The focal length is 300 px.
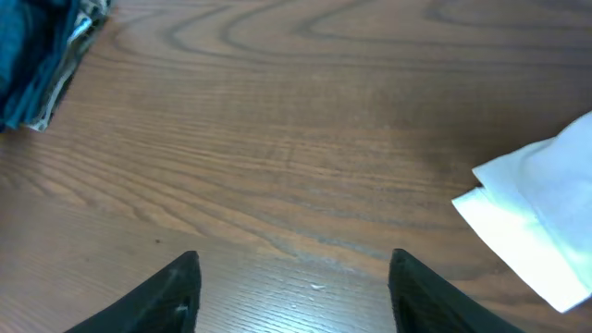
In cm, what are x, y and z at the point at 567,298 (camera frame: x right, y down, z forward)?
(18.4, 8.9, 20.0)

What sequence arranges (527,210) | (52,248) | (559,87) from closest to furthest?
(527,210), (559,87), (52,248)

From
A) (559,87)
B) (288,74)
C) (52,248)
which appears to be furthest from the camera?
(52,248)

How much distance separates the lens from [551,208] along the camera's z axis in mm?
211

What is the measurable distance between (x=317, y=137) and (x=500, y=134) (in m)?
0.155

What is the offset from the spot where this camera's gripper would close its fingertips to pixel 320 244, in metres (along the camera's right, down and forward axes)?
(0.025, 0.036, 0.174)

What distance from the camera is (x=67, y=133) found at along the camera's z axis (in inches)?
16.91

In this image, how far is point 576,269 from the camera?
0.200 m

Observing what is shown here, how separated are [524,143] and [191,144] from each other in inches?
12.71

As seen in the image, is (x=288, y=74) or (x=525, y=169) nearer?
(x=525, y=169)

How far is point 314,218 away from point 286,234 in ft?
0.102

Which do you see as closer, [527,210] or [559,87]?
[527,210]

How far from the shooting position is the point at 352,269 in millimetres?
254

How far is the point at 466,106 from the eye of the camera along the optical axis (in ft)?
0.846

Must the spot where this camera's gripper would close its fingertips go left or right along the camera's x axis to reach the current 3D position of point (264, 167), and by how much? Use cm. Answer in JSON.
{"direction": "left", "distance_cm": 3.0}

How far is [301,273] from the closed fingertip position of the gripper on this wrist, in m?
0.184

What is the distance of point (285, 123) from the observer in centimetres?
31.4

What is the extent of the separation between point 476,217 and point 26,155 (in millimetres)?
589

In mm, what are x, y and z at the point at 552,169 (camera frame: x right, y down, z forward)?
(189, 3, 216)

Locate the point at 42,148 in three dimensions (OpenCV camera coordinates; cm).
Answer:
(-37.2, -2.5, 44.0)

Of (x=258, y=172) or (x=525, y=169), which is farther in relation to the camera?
(x=258, y=172)

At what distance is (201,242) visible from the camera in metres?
0.310

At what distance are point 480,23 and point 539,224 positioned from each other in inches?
7.19

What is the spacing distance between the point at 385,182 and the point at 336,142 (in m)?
0.060

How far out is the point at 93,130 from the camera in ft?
1.352

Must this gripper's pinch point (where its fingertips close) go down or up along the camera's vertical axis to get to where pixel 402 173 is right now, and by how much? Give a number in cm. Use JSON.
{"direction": "up", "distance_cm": 2.8}

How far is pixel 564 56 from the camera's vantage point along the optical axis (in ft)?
0.795
